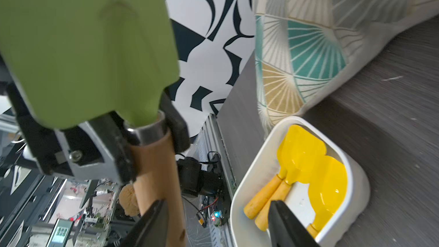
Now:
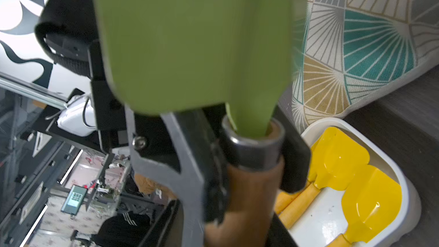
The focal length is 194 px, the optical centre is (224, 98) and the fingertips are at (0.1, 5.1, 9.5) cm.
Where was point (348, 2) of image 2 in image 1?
[288, 13]
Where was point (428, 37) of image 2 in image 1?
[351, 39]
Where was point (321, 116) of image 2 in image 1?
[283, 116]
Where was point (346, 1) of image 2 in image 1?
[286, 12]
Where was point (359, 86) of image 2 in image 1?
[308, 85]
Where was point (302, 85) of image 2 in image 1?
[263, 89]
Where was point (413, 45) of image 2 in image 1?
[341, 46]
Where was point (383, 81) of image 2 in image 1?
[326, 79]
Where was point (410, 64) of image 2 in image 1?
[342, 62]
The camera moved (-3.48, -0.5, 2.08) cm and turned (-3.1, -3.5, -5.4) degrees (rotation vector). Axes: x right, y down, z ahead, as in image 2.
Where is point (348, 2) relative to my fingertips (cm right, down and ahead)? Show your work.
In image 1: (288, 13)
Lens distortion: small
With the camera's turn undone = (288, 13) rotated by (3.1, 3.5, 5.4) degrees = (312, 5)
Disparity in x = 312 − 348 = -36 px
Pixels from centre = 312 − 224 = 88 px
Depth = (focal length × move right − pixels from centre × move ahead) / disparity = (194 × (-3.48) − 88 × 2.08) / (-36) = (-675.12 − 183.04) / (-36) = -858.16 / (-36) = 23.8 cm
Right of the camera ≈ 15.3 cm
Down from the camera ≈ -10.9 cm
From the fingertips = (right, down, depth) − fingertips = (15.3, -10.9, 23.8) − (0.1, 5.1, 9.5) = (15.2, -16.0, 14.3) cm
Would closing now pinch that exact spot? no
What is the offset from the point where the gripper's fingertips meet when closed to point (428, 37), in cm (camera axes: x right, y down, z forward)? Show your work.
In image 1: (351, 39)
Lens distortion: small
With the camera's turn undone = (351, 39) rotated by (3.1, 3.5, 5.4) degrees = (377, 38)
Disparity in x = 377 − 428 = -51 px
Pixels from centre = 377 − 224 = 153 px
Depth = (focal length × move right − pixels from centre × move ahead) / disparity = (194 × (-3.48) − 153 × 2.08) / (-51) = (-675.12 − 318.24) / (-51) = -993.36 / (-51) = 19.5 cm
Right of the camera ≈ 20.6 cm
Down from the camera ≈ -5.7 cm
From the fingertips = (right, down, depth) − fingertips = (20.6, -5.7, 19.5) − (0.1, 5.1, 9.5) = (20.5, -10.8, 10.0) cm
Would closing now pinch that exact spot? no
